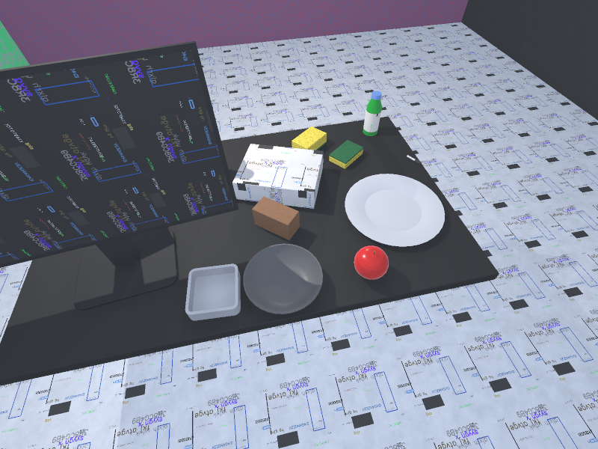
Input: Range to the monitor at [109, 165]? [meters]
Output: 0.533
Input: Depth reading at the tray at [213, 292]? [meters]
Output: 0.694
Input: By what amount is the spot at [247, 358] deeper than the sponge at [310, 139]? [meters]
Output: 0.532
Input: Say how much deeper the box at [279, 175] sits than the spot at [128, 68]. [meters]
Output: 0.405
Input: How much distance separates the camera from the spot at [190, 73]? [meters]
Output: 0.464
